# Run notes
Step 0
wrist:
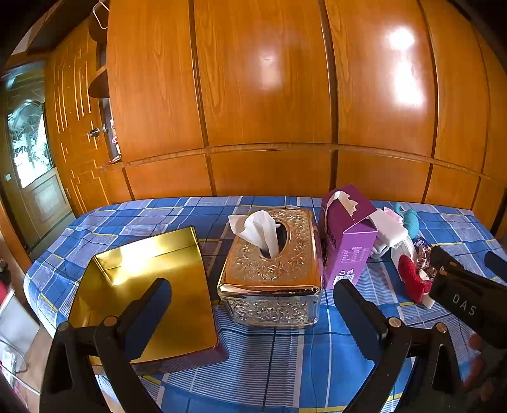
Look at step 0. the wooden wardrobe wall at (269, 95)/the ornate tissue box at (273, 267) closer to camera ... The ornate tissue box.
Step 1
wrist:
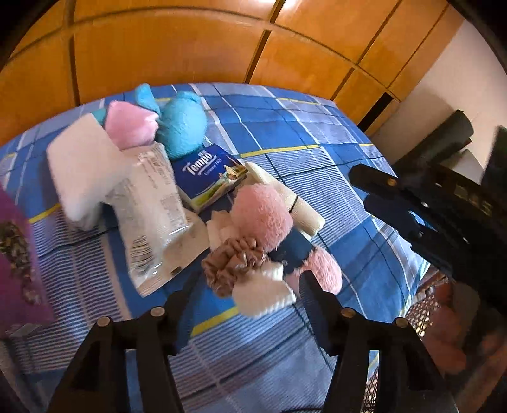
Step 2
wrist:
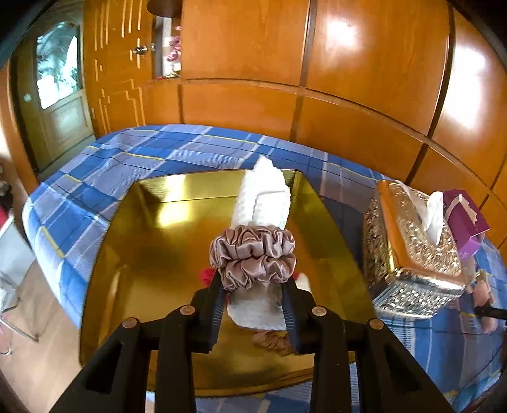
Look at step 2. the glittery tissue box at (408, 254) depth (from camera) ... 13.4 centimeters.
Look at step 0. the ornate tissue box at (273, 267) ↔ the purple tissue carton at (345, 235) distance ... 10.3 centimeters.
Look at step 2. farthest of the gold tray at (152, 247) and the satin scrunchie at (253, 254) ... The gold tray.
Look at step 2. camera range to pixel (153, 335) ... 6.2 centimeters.
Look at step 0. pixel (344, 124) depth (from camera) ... 44.9 centimeters.
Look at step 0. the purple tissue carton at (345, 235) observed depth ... 22.8 centimeters.
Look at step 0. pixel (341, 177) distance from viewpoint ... 53.6 centimeters.
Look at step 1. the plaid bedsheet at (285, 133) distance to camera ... 29.8 centimeters.
